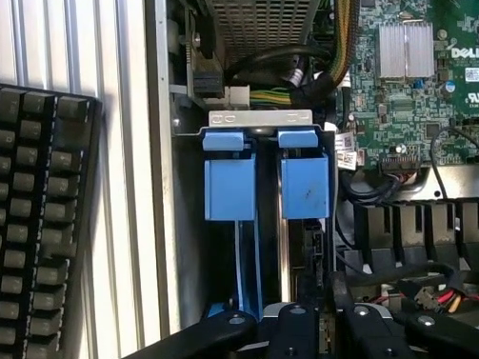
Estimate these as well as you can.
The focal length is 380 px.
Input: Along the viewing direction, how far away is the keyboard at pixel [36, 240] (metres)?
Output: about 0.285 metres
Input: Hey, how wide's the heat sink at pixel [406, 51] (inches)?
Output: about 1.7 inches
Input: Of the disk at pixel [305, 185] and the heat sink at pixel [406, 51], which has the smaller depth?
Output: the disk
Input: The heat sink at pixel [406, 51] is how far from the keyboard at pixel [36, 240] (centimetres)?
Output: about 32.3 centimetres
